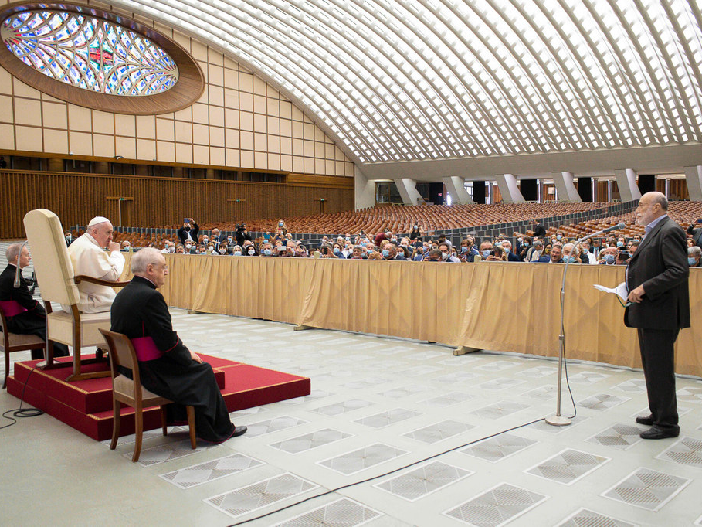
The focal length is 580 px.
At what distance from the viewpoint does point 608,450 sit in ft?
12.9

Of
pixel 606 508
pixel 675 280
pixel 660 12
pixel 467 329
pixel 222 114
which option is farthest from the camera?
pixel 222 114

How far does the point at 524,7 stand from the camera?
22345 millimetres

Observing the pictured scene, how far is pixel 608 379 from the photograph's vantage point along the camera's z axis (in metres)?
5.93

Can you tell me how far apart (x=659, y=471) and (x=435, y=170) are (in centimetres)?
3636

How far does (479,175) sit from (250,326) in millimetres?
30285

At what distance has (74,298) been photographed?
15.8ft

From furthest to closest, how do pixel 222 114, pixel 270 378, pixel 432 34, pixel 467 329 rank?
pixel 222 114 > pixel 432 34 > pixel 467 329 > pixel 270 378

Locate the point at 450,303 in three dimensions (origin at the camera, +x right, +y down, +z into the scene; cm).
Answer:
(134, 53, 774)

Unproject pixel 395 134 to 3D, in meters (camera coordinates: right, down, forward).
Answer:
(2.80, -8.20, 36.59)

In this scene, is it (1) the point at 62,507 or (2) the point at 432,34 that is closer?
(1) the point at 62,507

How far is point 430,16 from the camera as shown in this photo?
1035 inches

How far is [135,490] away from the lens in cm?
344

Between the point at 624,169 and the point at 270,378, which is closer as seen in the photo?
the point at 270,378

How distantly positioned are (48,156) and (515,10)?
72.4 feet

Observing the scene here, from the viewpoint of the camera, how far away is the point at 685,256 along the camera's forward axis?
4.01 metres

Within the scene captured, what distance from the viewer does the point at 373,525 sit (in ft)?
9.66

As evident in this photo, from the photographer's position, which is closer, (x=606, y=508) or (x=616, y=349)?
(x=606, y=508)

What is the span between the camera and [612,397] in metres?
5.25

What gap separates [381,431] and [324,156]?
36.7 metres

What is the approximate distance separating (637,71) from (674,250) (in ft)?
79.0

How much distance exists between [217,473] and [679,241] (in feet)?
11.5

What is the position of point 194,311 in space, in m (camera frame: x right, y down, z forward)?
(-3.20, 0.97, 11.91)
